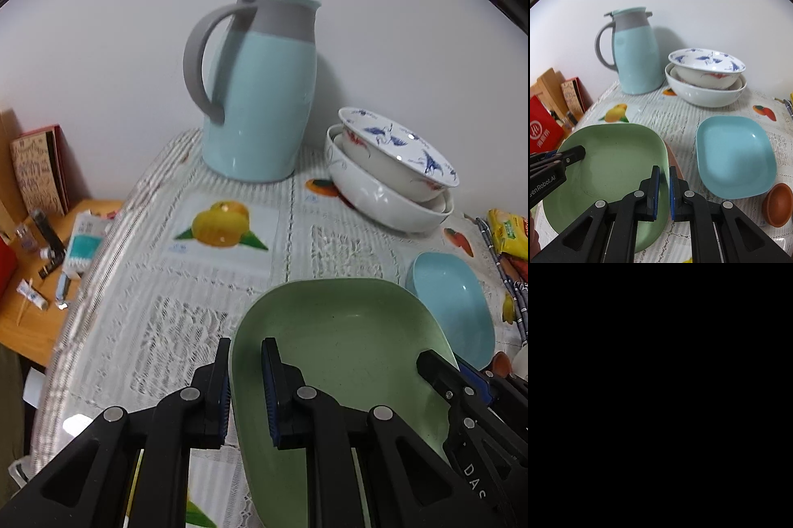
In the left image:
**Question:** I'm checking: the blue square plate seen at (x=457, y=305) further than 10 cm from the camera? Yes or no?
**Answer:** Yes

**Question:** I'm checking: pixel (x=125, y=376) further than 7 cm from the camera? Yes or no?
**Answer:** Yes

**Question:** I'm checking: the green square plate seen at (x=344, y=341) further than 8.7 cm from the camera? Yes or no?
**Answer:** Yes

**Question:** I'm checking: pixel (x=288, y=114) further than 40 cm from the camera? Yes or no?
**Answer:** No

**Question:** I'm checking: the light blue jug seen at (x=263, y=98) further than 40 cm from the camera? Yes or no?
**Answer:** No

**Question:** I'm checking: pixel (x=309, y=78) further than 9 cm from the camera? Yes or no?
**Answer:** Yes

